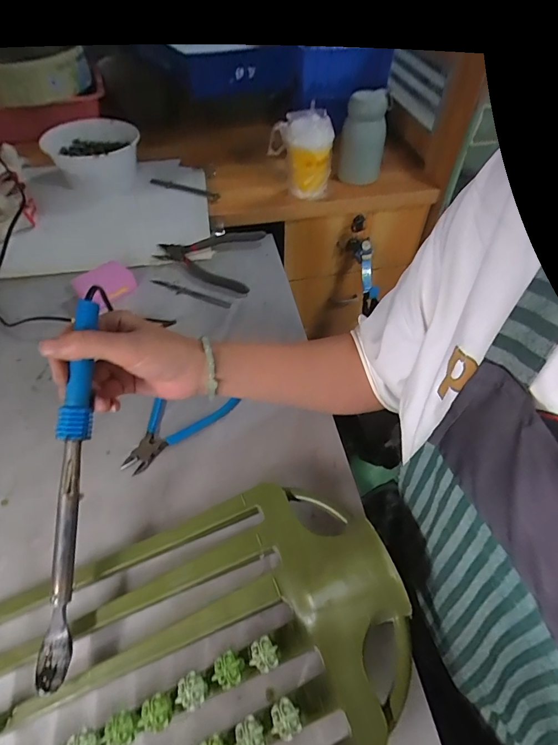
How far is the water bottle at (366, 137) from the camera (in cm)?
72.8
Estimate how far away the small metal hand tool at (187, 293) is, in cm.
60.4
